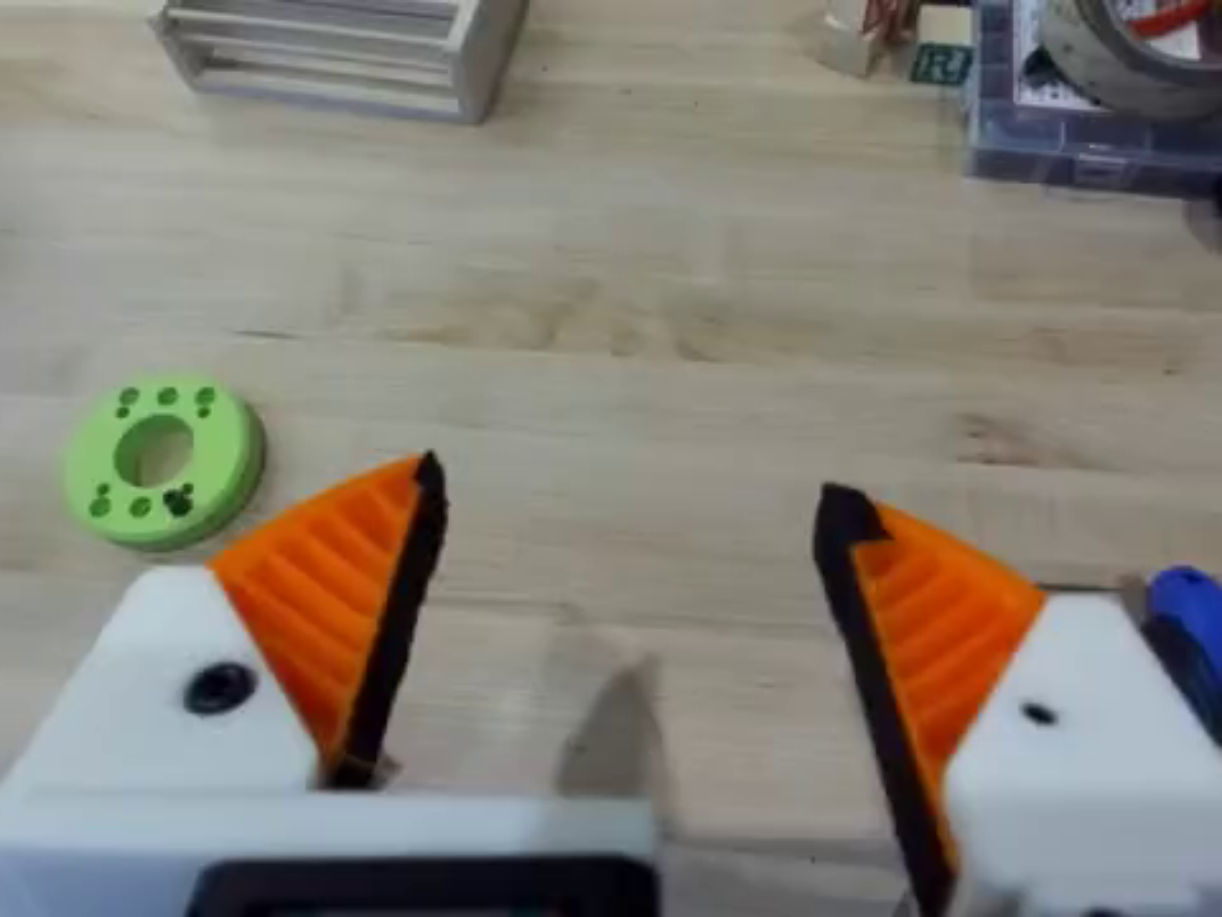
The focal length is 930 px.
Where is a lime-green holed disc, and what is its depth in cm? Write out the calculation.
Pixel: (148, 513)
Edge pixels: (67, 462), (263, 462)
Size in pixels = 263 − 67 = 196 px
Real size ≈ 9.0 cm
Distance from the camera = focal length × real size ÷ size in pixels = 930 × 9.0 ÷ 196 = 42.7 cm
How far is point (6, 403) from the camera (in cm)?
47.6
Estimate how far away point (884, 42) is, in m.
0.54
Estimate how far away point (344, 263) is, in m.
0.50
